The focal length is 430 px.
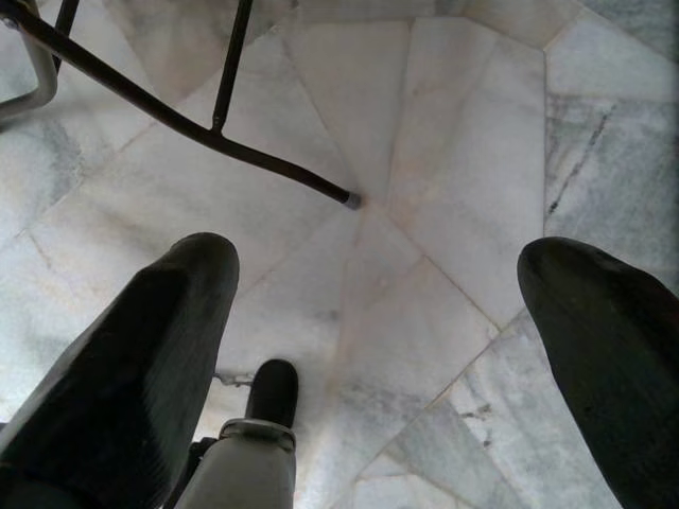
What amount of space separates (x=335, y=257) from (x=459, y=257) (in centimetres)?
20.0

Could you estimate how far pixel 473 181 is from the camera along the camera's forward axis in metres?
0.71

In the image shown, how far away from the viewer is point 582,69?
2.471 feet

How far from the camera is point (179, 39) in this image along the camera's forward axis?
75.7 centimetres

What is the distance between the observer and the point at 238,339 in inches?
26.42

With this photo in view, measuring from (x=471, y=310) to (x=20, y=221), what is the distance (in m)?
0.76

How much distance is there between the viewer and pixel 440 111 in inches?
28.93

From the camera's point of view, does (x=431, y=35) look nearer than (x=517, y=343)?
No

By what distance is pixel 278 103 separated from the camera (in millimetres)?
734

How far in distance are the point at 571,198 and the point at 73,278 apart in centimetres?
83.5

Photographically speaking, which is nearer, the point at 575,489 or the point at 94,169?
the point at 575,489

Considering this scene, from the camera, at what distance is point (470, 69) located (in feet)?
2.46

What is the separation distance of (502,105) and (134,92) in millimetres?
581

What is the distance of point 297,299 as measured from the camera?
2.228ft

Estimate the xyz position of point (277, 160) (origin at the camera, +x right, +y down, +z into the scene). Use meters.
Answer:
(-0.087, -0.129, 0.599)

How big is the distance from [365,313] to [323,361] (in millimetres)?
99

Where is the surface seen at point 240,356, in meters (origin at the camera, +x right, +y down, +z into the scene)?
(-0.155, 0.162, 0.667)

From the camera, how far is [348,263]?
0.69 m

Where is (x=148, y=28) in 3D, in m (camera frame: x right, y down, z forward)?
(-0.344, -0.404, 0.761)

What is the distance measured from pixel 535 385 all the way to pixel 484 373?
0.08 metres

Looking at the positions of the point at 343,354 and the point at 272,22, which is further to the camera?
the point at 272,22
